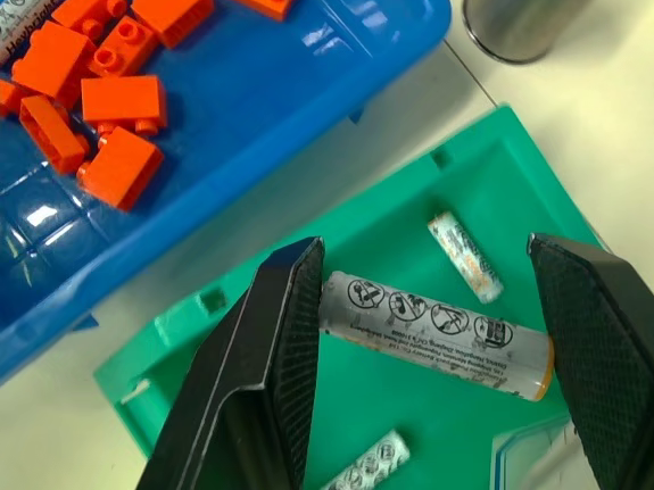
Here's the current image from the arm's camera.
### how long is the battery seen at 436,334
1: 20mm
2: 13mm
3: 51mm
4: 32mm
3: 51mm

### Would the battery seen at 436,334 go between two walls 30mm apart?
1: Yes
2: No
1: Yes

